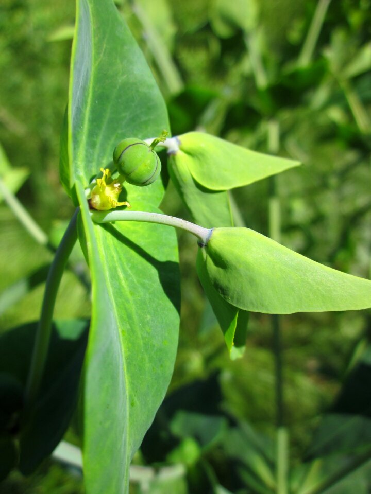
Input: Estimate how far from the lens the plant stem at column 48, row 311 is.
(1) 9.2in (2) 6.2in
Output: (2)
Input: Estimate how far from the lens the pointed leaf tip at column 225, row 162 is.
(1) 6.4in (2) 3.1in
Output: (1)
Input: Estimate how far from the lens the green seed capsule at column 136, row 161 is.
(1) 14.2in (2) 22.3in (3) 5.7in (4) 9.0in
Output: (3)
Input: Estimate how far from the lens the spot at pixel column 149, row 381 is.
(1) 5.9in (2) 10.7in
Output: (1)
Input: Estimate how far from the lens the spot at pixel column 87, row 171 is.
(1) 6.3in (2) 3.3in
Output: (1)
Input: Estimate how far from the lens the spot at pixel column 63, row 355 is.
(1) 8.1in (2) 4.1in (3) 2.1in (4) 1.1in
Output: (1)
